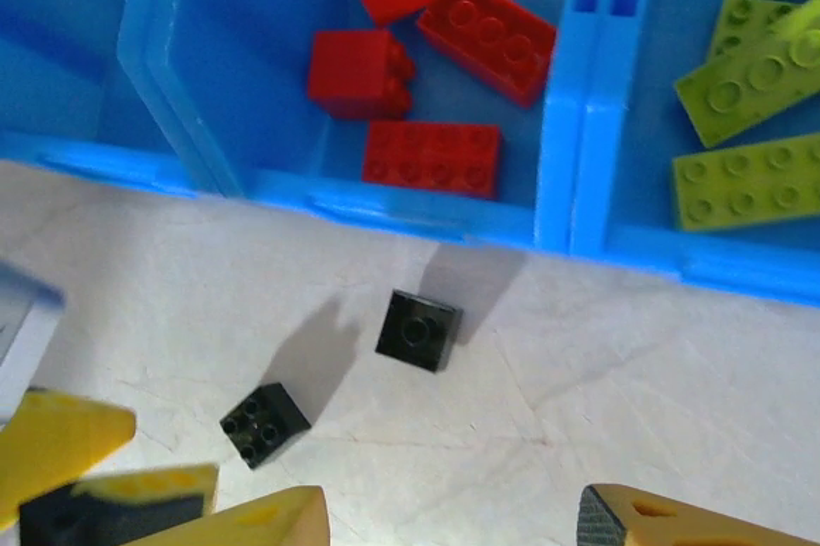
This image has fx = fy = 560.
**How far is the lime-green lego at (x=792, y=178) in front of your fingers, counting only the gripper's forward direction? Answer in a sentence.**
The axial distance from the jaws to the lime-green lego at (x=792, y=178) is 155 mm.

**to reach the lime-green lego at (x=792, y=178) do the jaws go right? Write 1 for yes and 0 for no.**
1

